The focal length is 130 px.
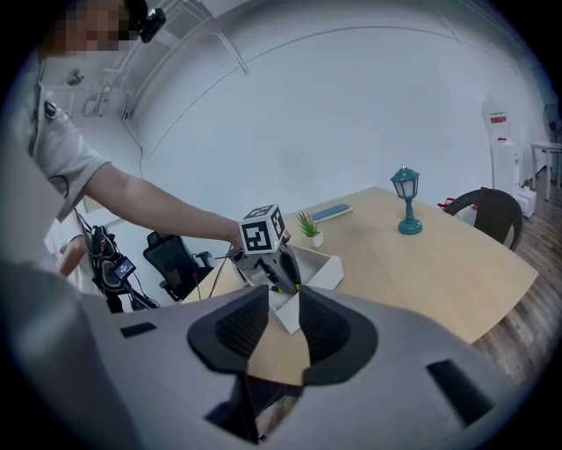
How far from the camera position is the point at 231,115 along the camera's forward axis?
0.90 m

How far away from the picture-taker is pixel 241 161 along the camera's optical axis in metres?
1.02

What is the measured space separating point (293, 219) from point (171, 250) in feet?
5.21

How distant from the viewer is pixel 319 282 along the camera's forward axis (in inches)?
9.59

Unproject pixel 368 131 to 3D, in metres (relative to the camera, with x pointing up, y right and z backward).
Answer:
(0.648, 0.617, -0.745)

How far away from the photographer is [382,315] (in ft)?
0.17

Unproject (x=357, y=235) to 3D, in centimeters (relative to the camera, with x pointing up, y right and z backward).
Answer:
(-4.9, 26.3, -42.5)

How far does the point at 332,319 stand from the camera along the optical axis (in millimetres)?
62

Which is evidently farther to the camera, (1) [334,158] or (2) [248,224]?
(1) [334,158]

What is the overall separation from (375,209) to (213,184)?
1277 millimetres

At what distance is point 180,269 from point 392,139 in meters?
2.52

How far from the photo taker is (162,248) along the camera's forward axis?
1.28 metres

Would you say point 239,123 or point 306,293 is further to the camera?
point 239,123

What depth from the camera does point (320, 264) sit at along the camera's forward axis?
32.4cm

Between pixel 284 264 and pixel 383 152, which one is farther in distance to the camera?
pixel 383 152

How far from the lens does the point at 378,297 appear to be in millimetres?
205

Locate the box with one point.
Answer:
(320, 268)

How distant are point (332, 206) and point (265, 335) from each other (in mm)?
770
